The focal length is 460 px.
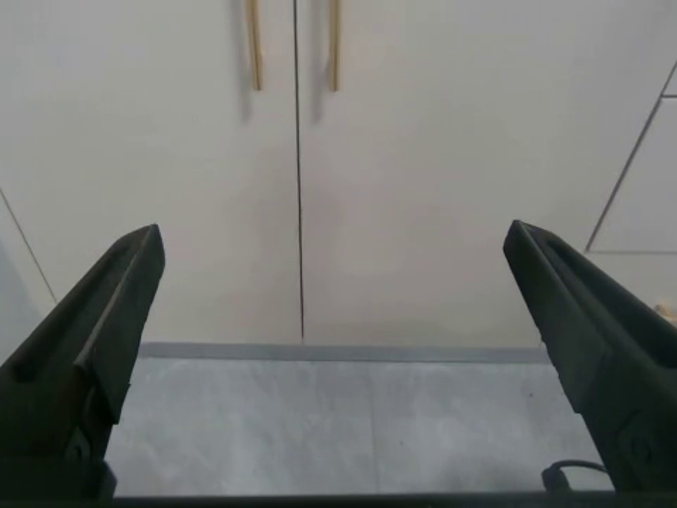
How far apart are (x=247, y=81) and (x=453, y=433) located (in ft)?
2.10

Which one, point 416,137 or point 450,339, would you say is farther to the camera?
point 450,339

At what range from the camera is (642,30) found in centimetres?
47.3

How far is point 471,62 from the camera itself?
0.48 meters

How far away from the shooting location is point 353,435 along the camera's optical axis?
30.36 inches

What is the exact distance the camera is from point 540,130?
21.20 inches

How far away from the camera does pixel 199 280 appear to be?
67.9cm

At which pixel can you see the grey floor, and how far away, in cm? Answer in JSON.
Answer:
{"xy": [319, 422], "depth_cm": 78.3}

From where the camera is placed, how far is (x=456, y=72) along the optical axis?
0.49 metres

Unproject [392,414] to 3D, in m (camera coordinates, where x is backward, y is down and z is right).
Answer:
(-0.804, 0.277, 0.091)

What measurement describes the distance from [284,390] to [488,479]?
14.20 inches

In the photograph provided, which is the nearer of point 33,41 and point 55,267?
point 33,41

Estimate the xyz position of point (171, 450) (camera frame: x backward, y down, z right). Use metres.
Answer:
(-0.727, 0.322, -0.274)

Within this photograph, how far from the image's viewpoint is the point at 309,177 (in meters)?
0.57

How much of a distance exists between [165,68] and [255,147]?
127 millimetres

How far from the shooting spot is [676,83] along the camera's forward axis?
0.51m

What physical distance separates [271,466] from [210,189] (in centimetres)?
44.9

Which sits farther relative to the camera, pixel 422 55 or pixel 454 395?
pixel 454 395
